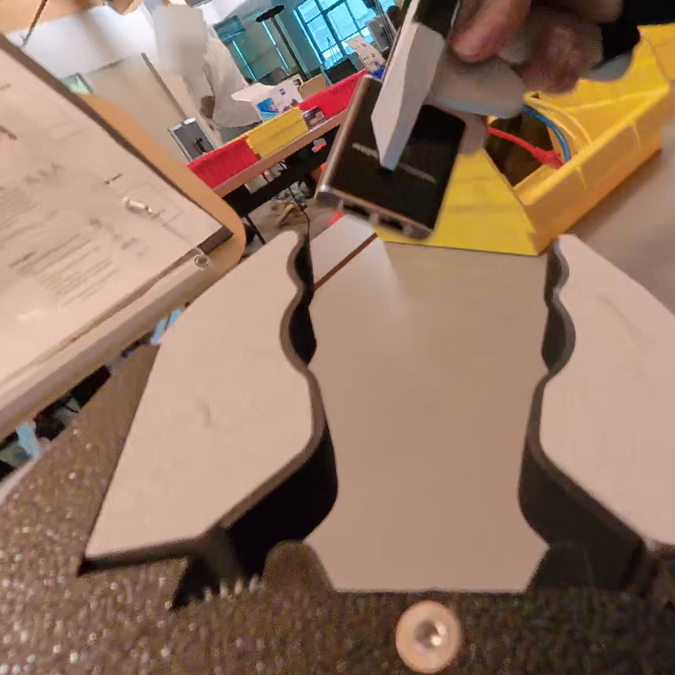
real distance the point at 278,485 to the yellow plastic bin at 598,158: 0.400m
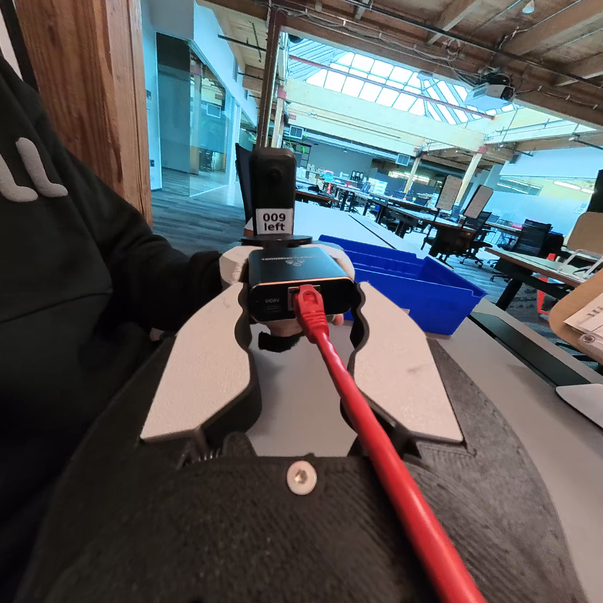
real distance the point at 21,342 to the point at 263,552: 0.235m
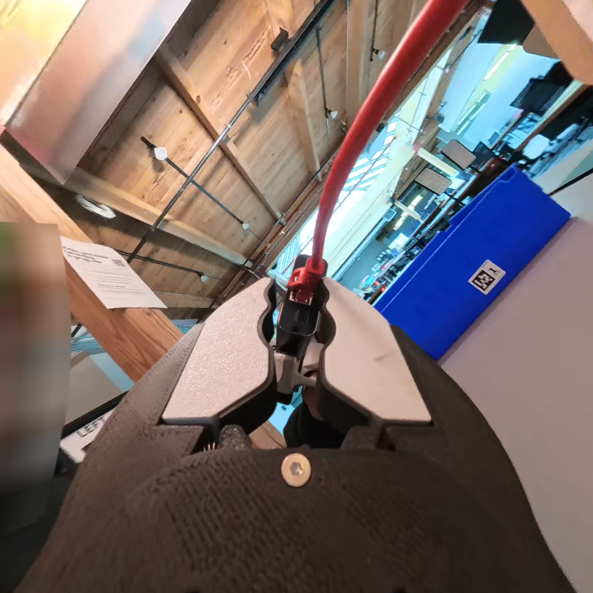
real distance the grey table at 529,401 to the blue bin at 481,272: 0.213m
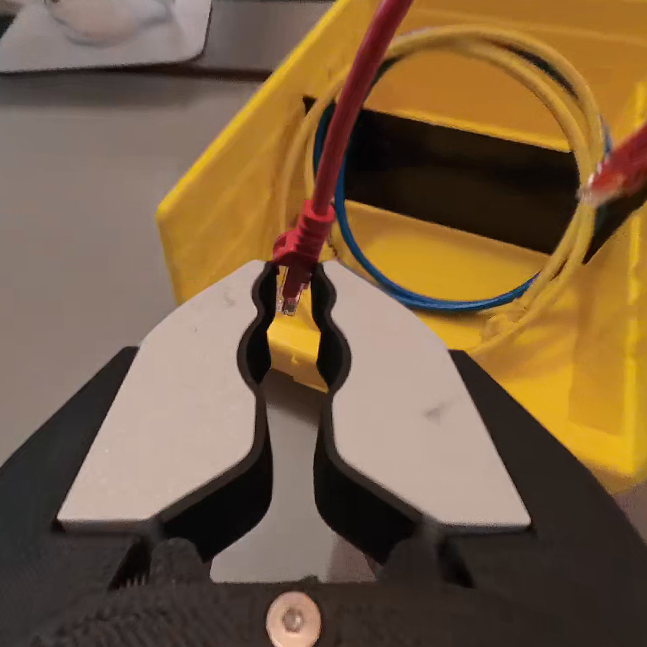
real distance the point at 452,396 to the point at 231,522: 0.043m
